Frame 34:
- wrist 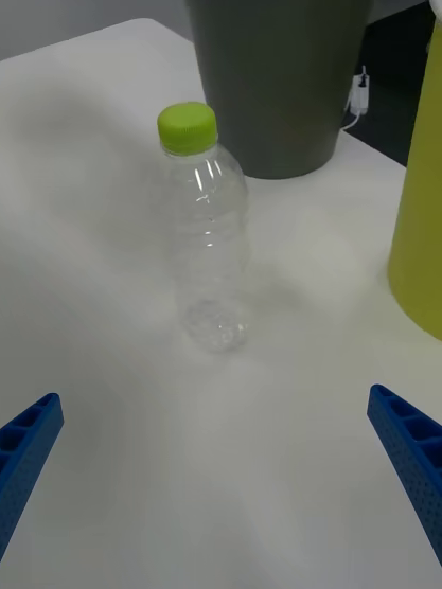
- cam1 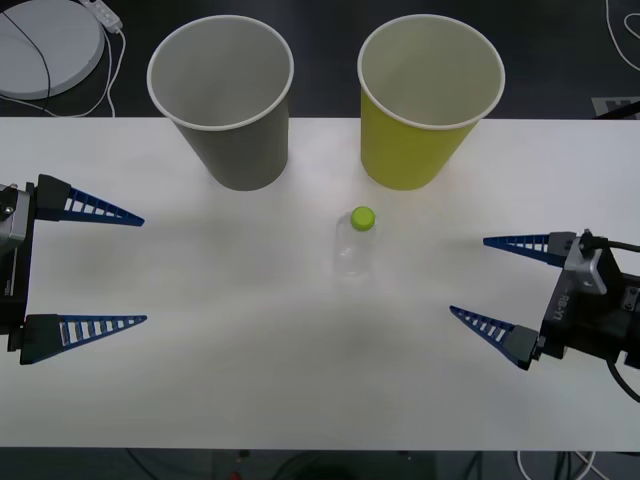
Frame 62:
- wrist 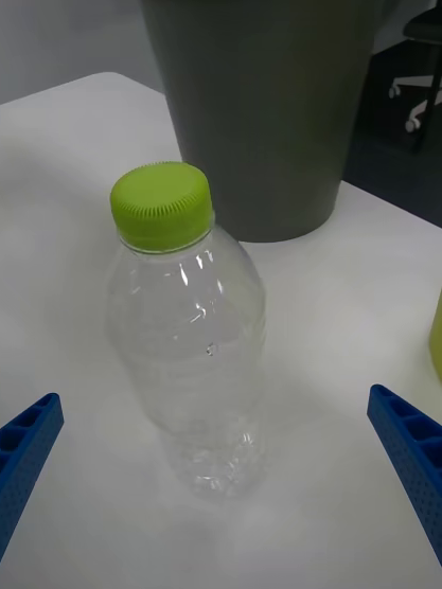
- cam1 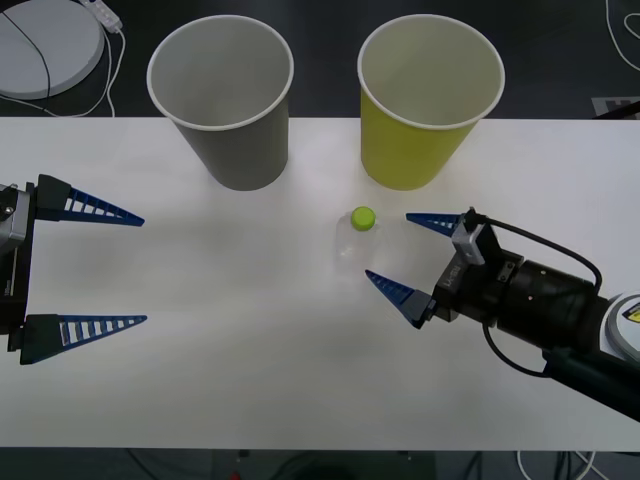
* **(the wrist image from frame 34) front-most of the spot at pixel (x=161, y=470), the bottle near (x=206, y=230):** The bottle near (x=206, y=230).
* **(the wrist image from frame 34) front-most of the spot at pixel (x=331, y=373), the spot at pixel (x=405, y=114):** The spot at pixel (x=331, y=373).
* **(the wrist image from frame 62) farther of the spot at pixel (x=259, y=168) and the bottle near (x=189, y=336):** The spot at pixel (x=259, y=168).
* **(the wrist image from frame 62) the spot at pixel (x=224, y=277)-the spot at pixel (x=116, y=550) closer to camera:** The spot at pixel (x=224, y=277).
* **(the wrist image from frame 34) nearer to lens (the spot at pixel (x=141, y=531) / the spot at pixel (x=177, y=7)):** The spot at pixel (x=141, y=531).
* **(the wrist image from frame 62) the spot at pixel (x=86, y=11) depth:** 148.2 centimeters.
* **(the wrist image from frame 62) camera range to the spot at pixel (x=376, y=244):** 40.0 centimeters.
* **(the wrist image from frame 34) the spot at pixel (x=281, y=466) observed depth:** 30.0 centimeters.
